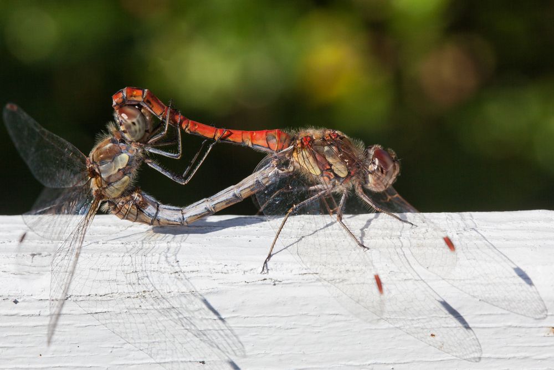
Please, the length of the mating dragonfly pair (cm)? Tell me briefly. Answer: close to 7.2 cm
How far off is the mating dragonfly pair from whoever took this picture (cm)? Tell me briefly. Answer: I'd say 11.0 cm.
